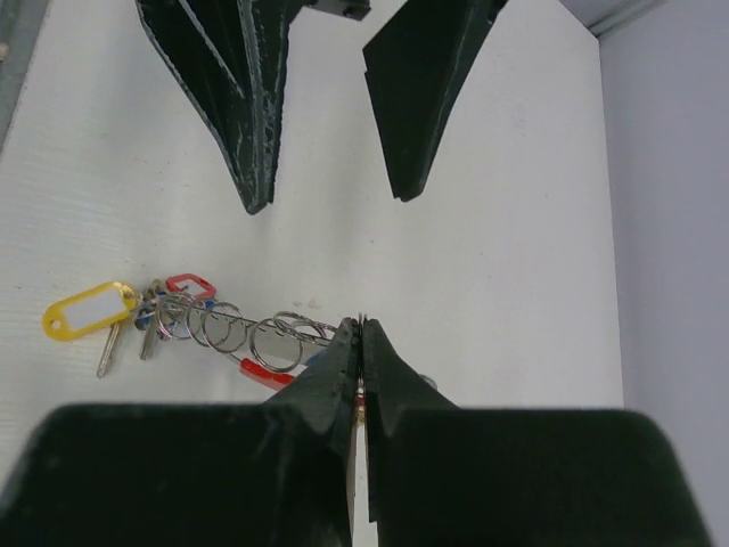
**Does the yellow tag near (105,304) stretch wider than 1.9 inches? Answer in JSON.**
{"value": false}

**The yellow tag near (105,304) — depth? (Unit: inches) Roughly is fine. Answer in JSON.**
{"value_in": 10}

